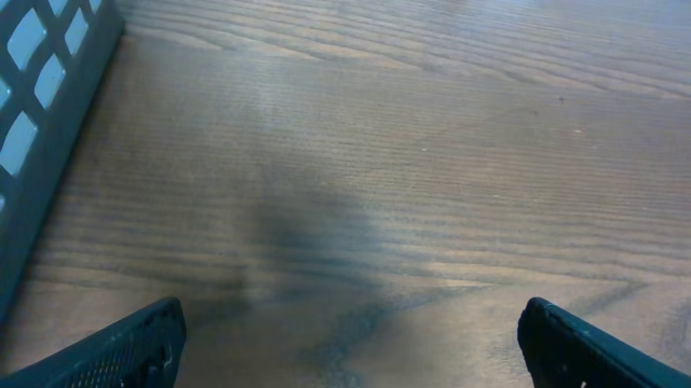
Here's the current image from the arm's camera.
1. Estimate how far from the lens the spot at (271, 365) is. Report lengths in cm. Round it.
16 centimeters, roughly.
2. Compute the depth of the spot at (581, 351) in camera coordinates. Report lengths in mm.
It's roughly 67 millimeters from the lens.
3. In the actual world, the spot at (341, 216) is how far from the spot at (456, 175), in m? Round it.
About 0.09 meters, straight-line.
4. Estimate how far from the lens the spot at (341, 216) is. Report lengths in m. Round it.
Its depth is about 0.21 meters.
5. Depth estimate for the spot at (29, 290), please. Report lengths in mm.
Roughly 158 millimeters.
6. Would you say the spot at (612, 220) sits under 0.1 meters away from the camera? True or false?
false
